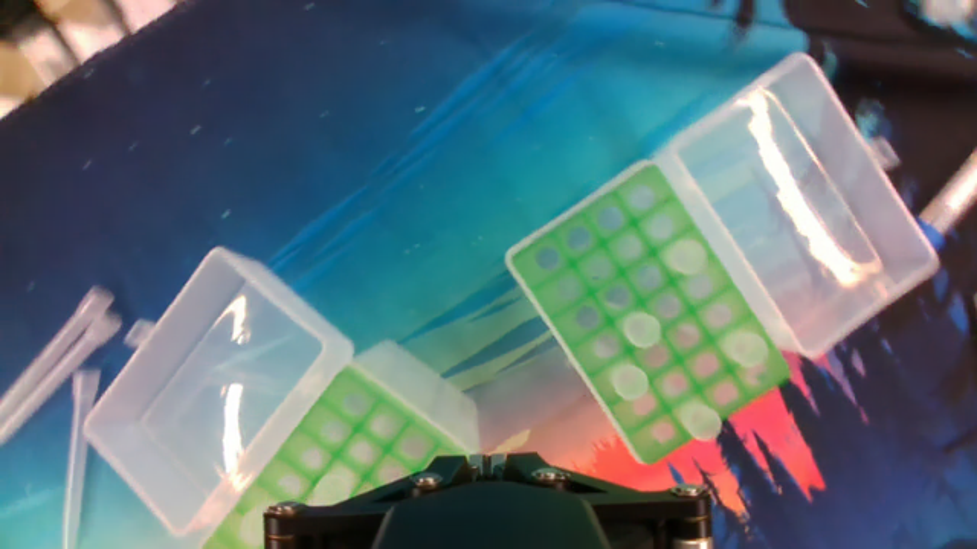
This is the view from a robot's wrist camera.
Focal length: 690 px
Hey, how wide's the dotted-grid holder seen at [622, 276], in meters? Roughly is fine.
That'd be about 0.08 m.
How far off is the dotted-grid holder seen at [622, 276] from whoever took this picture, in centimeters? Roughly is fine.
The depth is 33 cm.
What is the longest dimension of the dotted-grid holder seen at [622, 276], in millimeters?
Approximately 123 mm.
